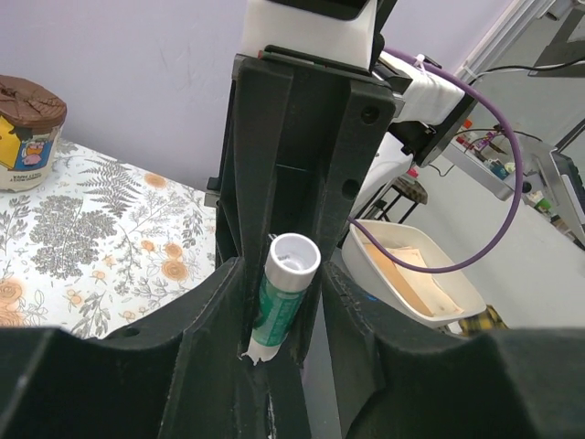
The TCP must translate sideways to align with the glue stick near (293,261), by 0.2 inches to the right.
